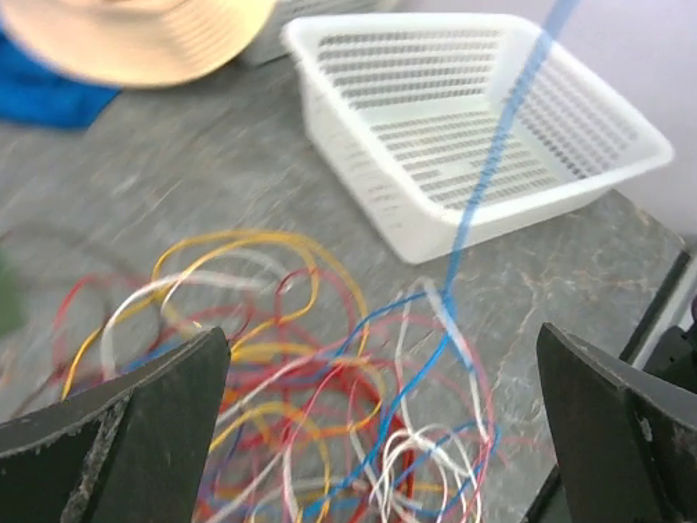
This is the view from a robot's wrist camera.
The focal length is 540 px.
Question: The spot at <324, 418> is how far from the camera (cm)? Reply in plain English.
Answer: Roughly 37.2 cm.

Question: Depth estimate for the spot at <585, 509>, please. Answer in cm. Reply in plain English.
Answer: I'd say 11.0 cm.

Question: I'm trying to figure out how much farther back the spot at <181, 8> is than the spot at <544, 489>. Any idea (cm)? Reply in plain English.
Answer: 9.9 cm.

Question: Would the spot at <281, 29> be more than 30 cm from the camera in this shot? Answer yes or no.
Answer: Yes.

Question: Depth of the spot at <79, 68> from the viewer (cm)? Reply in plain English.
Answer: Approximately 51.5 cm.

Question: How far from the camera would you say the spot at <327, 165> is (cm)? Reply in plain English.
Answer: 54.4 cm from the camera.

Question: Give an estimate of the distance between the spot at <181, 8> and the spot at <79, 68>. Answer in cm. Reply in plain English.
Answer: 11.5 cm

